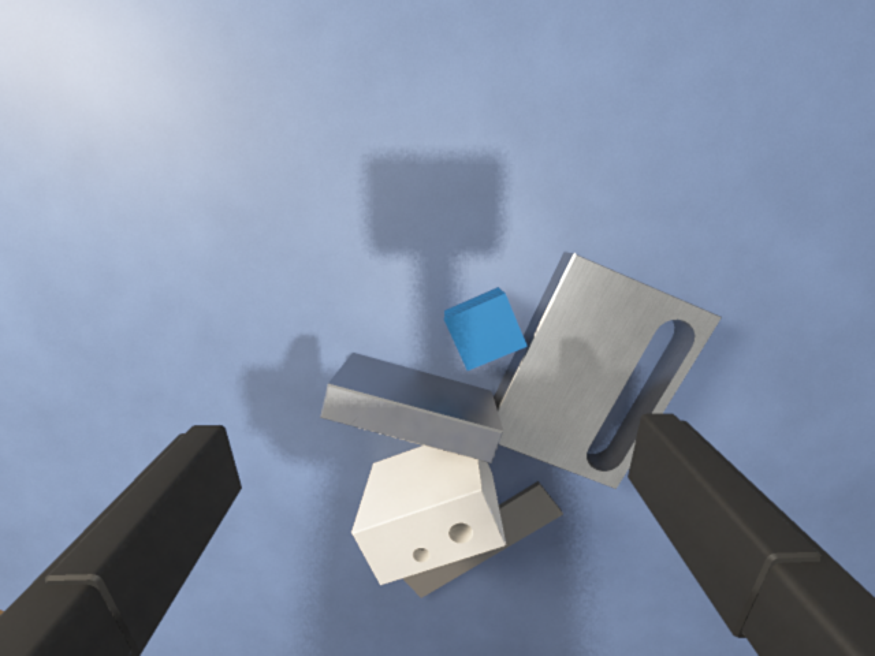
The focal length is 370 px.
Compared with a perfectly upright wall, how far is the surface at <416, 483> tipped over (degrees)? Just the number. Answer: 0
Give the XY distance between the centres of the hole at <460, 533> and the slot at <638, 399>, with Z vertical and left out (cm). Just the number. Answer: 10
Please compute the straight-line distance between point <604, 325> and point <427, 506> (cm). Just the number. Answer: 11
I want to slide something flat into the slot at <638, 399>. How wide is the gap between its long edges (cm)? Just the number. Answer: 2
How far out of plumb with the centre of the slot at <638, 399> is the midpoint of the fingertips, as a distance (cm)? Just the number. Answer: 10
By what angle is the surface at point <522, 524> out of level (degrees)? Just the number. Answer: 0
